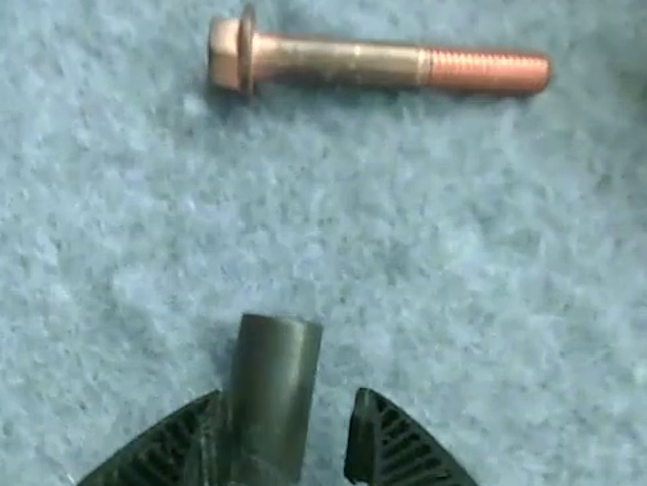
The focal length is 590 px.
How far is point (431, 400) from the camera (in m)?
0.13
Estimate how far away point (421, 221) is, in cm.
13.5
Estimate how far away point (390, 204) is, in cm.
13.6
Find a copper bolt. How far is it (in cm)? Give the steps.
Pixel: (245, 54)
Edges: (209, 50), (494, 50)
Size in the image = 494 - 209 = 285 px
Physical size: about 6.2 cm
Depth = focal length * physical size / size in the image = 590 * 6.2 / 285 = 12.8 cm
